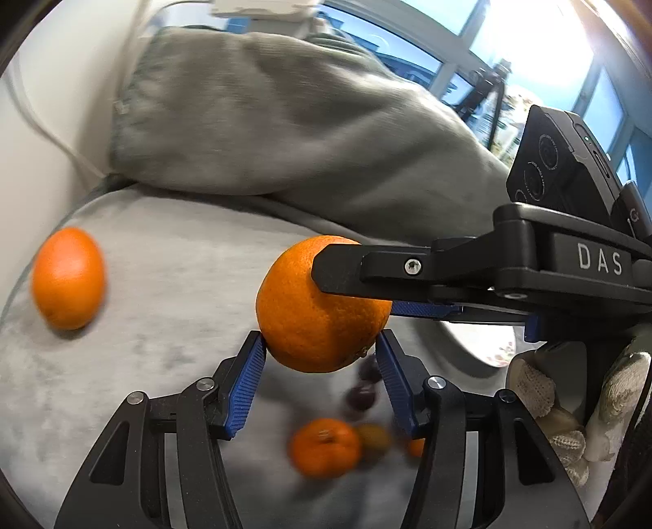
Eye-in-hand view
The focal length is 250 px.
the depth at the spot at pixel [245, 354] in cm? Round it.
10 cm.

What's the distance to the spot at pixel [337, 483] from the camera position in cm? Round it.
12 cm.

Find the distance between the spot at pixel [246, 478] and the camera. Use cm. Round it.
10 cm.

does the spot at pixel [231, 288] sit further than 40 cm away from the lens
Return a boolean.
False

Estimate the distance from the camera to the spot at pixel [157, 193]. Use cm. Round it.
23 cm.

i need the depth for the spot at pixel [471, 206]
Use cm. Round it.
29 cm.

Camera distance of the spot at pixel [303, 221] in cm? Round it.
30 cm.

